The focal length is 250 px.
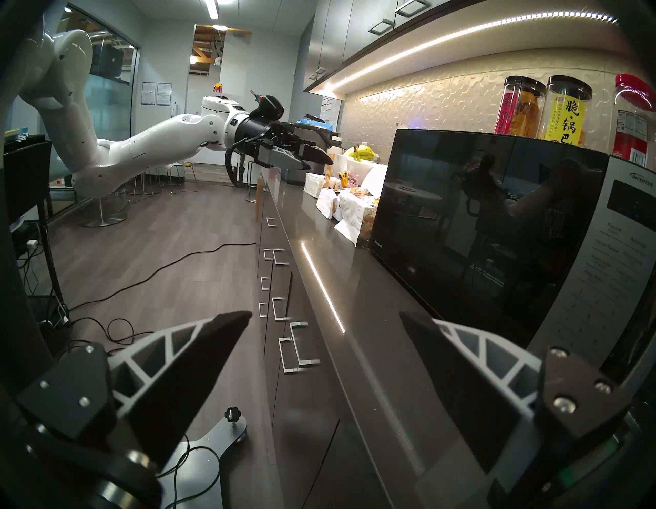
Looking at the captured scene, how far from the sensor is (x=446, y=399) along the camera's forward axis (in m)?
0.080

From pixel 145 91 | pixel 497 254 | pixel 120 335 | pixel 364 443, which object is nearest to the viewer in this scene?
pixel 364 443

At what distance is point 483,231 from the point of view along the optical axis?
1.095ft

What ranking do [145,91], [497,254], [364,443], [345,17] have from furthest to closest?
[145,91] → [345,17] → [497,254] → [364,443]

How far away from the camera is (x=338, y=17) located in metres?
1.104

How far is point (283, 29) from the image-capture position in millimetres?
3734

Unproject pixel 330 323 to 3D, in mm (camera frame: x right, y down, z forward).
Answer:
(8, 111, 364)

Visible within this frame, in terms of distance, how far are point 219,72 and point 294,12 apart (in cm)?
165.7

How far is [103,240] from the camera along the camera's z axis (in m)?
2.070

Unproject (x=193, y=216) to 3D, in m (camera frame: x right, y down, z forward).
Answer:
(-1.638, -0.402, 3.007)

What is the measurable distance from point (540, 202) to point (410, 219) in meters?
0.251

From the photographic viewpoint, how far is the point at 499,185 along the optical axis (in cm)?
31.1

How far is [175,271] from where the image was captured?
1.880 meters

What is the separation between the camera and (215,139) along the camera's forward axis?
1.563 ft

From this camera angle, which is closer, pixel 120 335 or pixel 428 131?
pixel 428 131

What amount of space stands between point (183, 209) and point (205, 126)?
3185mm

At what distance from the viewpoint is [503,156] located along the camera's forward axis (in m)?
0.305

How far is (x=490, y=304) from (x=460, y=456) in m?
0.195

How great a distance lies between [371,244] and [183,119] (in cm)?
50.3

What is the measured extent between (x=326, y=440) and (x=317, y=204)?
818 mm

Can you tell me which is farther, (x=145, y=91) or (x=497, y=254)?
(x=145, y=91)

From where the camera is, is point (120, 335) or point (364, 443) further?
point (120, 335)

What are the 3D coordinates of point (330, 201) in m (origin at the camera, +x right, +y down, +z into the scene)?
(0.021, -0.169, 0.877)
